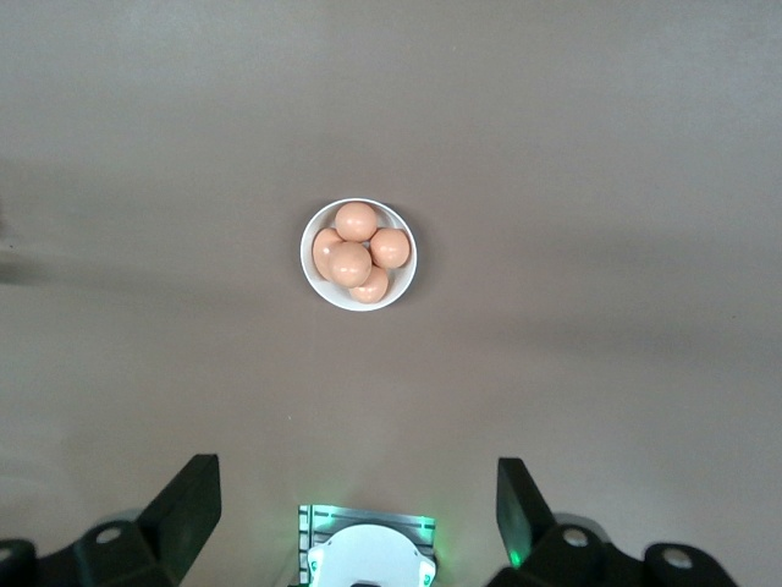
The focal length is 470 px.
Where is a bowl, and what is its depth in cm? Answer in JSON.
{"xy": [400, 278], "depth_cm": 50.0}
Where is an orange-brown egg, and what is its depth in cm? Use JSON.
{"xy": [370, 292], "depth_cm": 49.1}
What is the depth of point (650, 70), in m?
0.44
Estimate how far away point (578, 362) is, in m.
0.56
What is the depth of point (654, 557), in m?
0.10
